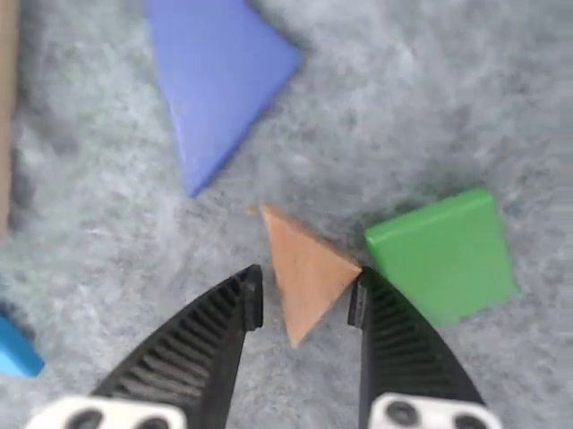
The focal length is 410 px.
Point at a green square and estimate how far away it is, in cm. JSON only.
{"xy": [442, 252], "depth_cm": 11.8}
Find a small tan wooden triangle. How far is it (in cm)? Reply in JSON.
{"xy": [303, 295], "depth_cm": 12.4}
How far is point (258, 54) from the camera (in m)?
0.103
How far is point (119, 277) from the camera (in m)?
0.126
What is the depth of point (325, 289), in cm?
12.2
